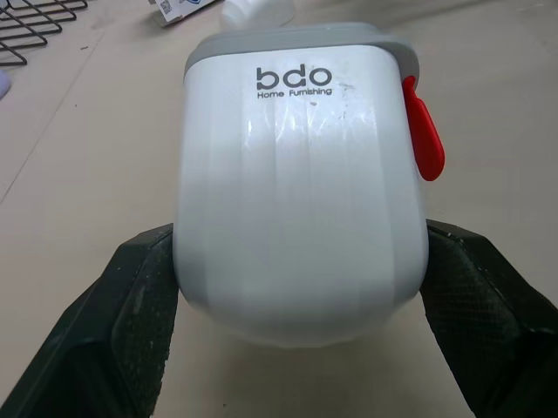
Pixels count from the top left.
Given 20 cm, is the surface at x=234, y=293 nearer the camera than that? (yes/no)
Yes
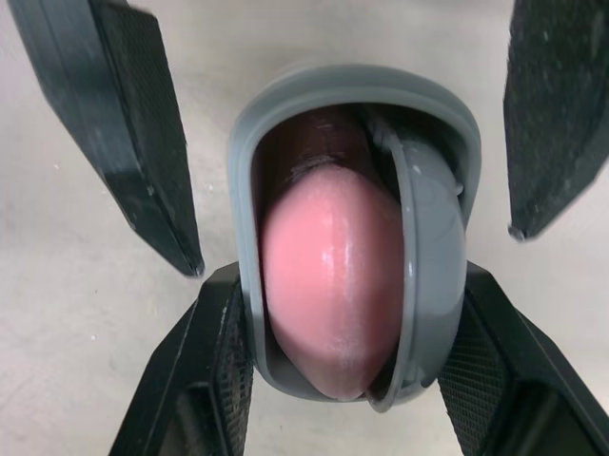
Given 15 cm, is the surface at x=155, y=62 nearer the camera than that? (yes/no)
Yes
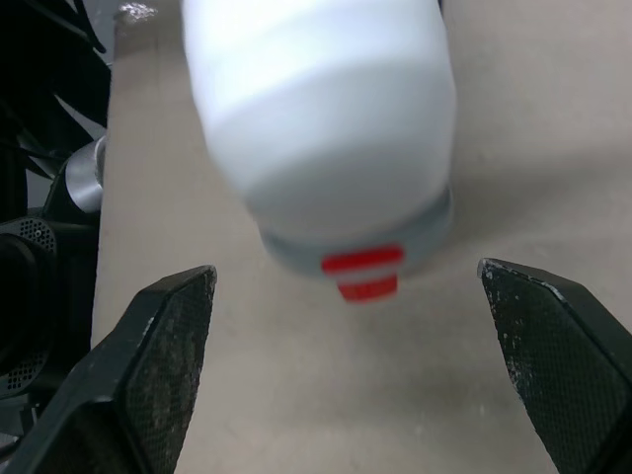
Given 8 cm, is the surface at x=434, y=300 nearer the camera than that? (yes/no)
No
